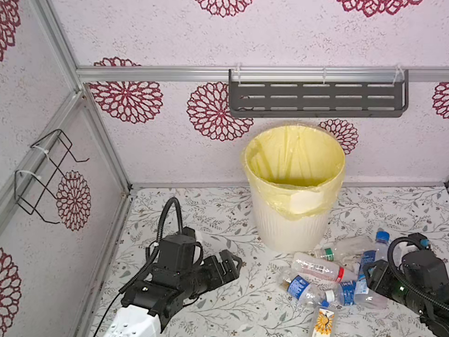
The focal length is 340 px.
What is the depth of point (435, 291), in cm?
57.4
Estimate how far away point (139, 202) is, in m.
1.197
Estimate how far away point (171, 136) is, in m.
1.121
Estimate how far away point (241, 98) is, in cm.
102.4
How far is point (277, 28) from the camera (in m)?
0.871
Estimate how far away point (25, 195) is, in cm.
72.9
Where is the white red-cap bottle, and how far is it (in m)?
(320, 265), 0.960 m
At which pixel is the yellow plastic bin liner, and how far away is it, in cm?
(296, 170), 107.9 cm
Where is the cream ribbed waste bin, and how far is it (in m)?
(295, 196), 0.826 m
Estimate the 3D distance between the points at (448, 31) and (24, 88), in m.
1.027
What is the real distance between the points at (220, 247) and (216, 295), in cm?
16.0
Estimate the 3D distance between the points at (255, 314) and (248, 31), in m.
0.737
